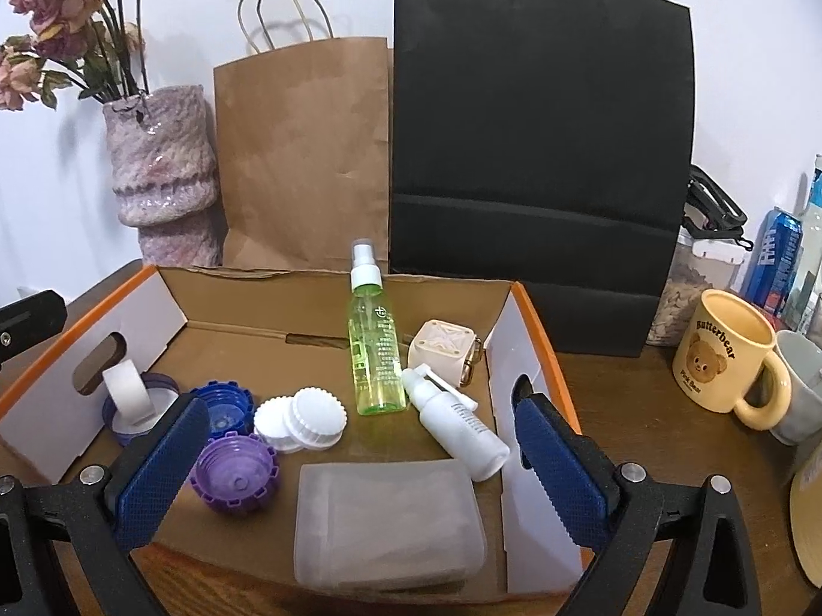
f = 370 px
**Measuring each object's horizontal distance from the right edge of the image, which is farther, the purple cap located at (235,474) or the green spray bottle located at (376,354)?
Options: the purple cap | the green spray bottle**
the purple cap

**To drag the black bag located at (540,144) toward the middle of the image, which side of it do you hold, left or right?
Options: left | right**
left

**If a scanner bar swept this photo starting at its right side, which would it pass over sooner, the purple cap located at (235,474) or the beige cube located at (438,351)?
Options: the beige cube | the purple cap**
the beige cube

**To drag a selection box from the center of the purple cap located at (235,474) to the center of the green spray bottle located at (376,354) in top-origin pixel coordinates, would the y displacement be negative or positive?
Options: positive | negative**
negative

